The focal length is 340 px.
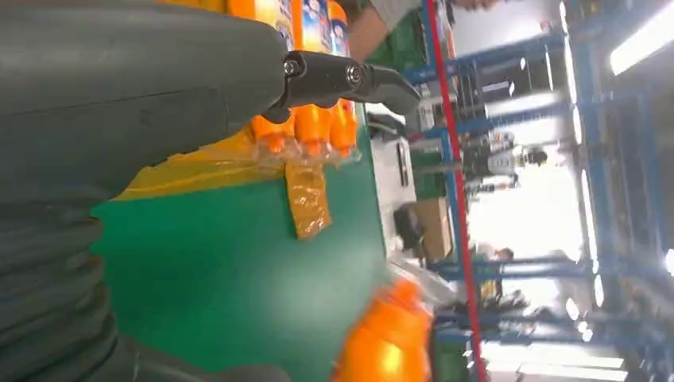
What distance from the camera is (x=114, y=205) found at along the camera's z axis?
0.273 m

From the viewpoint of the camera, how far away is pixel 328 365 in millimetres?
551

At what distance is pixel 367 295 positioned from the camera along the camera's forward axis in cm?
74.4
